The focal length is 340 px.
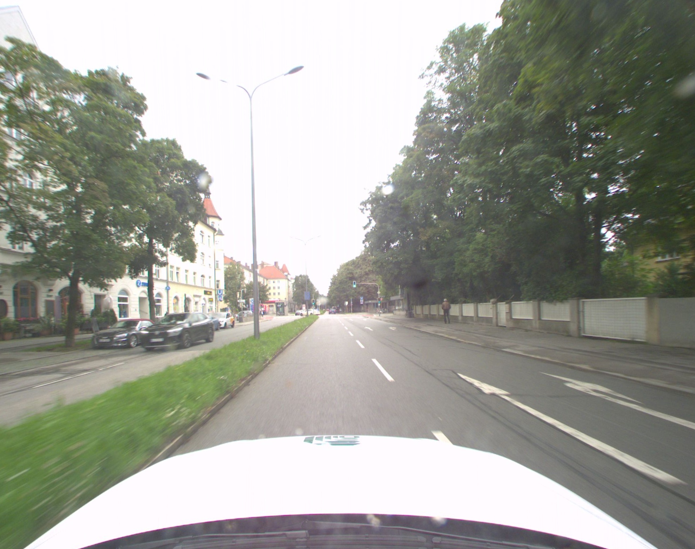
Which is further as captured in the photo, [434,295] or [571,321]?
[434,295]

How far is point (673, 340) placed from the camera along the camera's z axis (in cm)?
1065

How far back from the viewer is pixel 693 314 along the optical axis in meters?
10.2

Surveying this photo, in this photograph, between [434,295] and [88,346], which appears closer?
[88,346]

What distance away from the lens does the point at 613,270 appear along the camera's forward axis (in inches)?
691

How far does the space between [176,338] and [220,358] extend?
8526 mm

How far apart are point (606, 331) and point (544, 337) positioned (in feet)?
7.01

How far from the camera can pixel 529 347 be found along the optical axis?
40.7ft

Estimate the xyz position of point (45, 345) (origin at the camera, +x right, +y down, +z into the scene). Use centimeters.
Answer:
(-1599, 370, 1677)

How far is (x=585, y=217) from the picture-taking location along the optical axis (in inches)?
600

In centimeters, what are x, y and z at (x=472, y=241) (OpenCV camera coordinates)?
(797, -200, 2288)

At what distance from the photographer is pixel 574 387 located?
21.6ft

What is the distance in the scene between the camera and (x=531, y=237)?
58.4ft

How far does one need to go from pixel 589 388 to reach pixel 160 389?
7.37 metres

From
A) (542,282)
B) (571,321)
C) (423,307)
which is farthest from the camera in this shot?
(423,307)

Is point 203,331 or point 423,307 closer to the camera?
point 203,331

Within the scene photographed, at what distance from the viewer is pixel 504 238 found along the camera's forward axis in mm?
17327

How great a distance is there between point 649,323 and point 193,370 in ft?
44.6

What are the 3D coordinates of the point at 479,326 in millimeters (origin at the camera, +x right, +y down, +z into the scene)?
(8311, 3306, 21970)

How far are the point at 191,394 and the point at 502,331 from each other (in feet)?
54.7

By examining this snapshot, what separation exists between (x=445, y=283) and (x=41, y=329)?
97.8 feet

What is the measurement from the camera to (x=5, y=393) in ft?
21.5

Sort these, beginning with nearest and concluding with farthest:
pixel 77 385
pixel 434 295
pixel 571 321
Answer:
pixel 77 385 < pixel 571 321 < pixel 434 295
